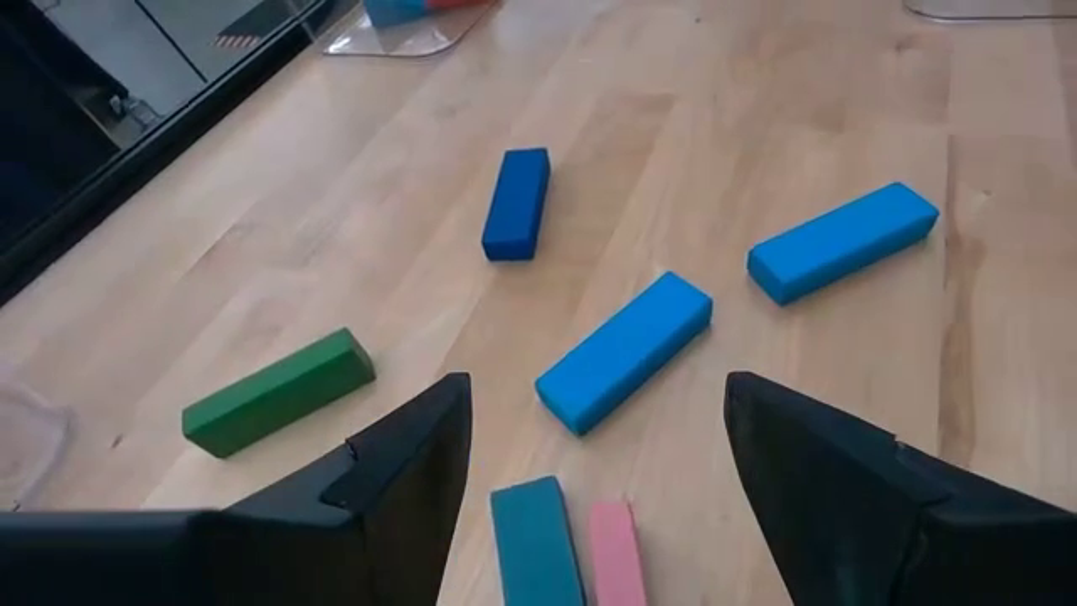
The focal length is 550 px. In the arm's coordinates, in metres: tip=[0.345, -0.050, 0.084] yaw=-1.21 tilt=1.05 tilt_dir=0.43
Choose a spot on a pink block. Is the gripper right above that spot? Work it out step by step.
Pink block: pixel (615, 549)
Spot straight below the gripper: (609, 521)
Offset right in the image ≈ 0.001 m
Offset up in the image ≈ -0.008 m
Image right, in the arm's axes = (cos(yaw), sin(yaw)) = (cos(-1.21), sin(-1.21)) = (0.353, -0.936)
Image up, in the arm's axes = (-sin(yaw), cos(yaw)) = (0.936, 0.353)
Move = offset right * image right + offset up * image up = 0.001 * (0.353, -0.936) + (-0.008) * (0.936, 0.353) = (-0.007, -0.004) m
Goal = tip + move = (0.345, -0.050) + (-0.007, -0.004) = (0.338, -0.054) m
Distance to move = sqrt((-0.007)^2 + (-0.004)^2) = 0.008 m
Lined up (within 0.02 m)? 0.008 < 0.02, so yes
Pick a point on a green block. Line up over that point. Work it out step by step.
Green block: pixel (266, 401)
Spot straight below the gripper: (609, 521)
Offset right in the image ≈ -0.137 m
Offset up in the image ≈ 0.059 m
Image right, in the arm's axes = (cos(yaw), sin(yaw)) = (cos(-1.21), sin(-1.21)) = (0.353, -0.936)
Image up, in the arm's axes = (-sin(yaw), cos(yaw)) = (0.936, 0.353)
Move = offset right * image right + offset up * image up = -0.137 * (0.353, -0.936) + 0.059 * (0.936, 0.353) = (0.007, 0.149) m
Goal = tip + move = (0.345, -0.050) + (0.007, 0.149) = (0.352, 0.099) m
Distance to move = sqrt(0.007^2 + 0.149^2) = 0.149 m
Lined up before the move (within 0.02 m)? 0.149 >= 0.02, so no
